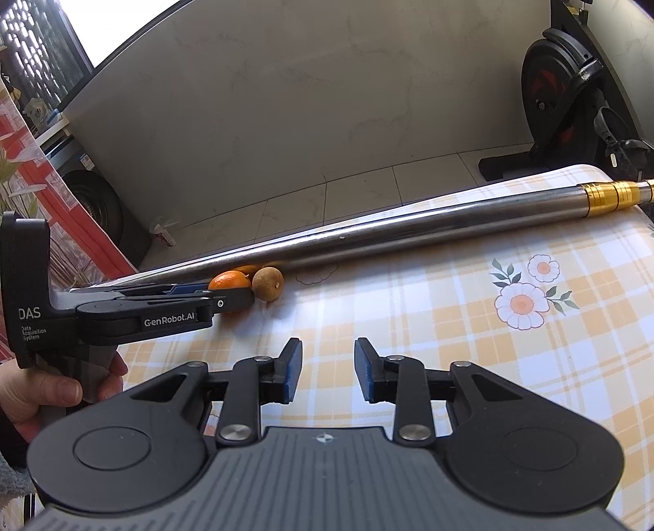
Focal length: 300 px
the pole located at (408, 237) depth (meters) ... 0.236
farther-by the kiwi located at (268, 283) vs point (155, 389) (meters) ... 0.179
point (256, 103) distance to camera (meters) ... 1.064
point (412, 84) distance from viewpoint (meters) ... 0.962
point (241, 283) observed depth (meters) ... 0.254
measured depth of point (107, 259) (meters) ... 0.839
